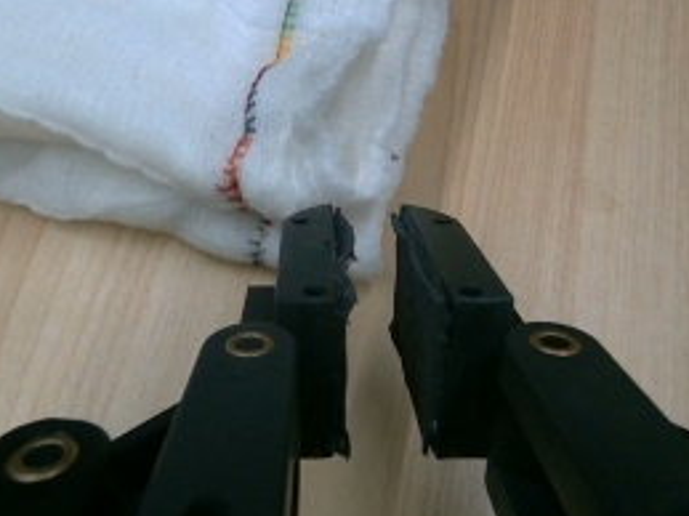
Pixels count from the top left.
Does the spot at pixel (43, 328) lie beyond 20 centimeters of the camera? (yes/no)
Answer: no
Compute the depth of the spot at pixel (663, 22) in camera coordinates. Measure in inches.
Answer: Its depth is about 6.2 inches.
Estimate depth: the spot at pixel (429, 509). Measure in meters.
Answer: 0.111 meters or so.
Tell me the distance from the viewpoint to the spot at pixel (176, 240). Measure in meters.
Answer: Depth: 0.138 meters.
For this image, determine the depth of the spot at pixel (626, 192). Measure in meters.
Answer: About 0.138 meters.
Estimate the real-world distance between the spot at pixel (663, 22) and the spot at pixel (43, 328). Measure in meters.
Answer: roughly 0.176 meters
